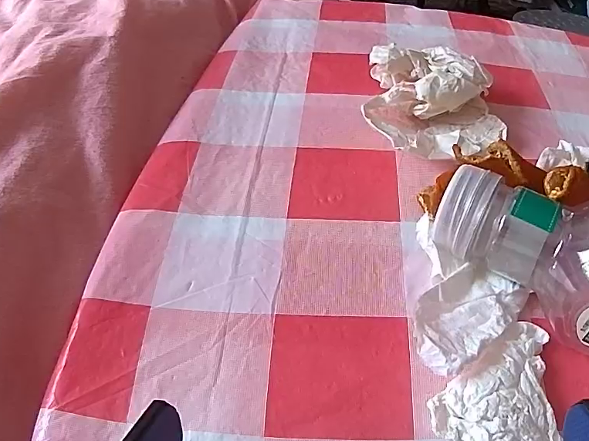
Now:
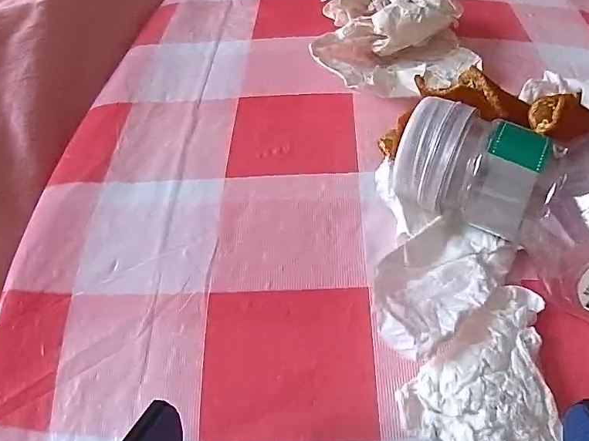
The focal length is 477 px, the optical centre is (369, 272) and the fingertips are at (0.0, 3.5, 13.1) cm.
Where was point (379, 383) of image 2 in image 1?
[415, 394]
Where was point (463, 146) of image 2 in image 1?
[491, 208]
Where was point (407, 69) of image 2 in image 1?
[444, 134]
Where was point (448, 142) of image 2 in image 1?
[479, 204]
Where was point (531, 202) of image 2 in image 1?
[542, 255]
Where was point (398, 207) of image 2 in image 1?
[435, 254]
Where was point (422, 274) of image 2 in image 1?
[453, 308]
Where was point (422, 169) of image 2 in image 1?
[457, 225]
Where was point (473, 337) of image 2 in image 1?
[491, 360]
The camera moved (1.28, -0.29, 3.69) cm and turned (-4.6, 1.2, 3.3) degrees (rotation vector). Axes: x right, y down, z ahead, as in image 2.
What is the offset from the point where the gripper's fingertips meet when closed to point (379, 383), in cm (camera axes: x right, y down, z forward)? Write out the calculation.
Match in image 1: (415, 394)
Lens distortion: too large to triangulate
Depth ≈ 14.6 cm
Right of the camera = (x − centre x) × depth ÷ focal length = (379 − 369) × 14.6 ÷ 477 = 0.3 cm
Down from the camera = (y − centre y) × depth ÷ focal length = (383 − 272) × 14.6 ÷ 477 = 3.4 cm
Offset = (right, down, depth) − fingertips = (0.3, 3.4, 14.6) − (0.0, 3.5, 13.1) = (0.3, -0.1, 1.5) cm
Between the fingers? maybe
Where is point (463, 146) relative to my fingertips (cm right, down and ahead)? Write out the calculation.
Match in image 1: (491, 208)
Lens distortion: too large to triangulate
Depth ≈ 14.5 cm
Right of the camera ≈ 3.0 cm
Down from the camera ≈ -4.0 cm
Offset = (right, down, depth) − fingertips = (3.0, -4.0, 14.5) − (0.0, 3.5, 13.1) = (3.0, -7.5, 1.4) cm
Between the fingers? no
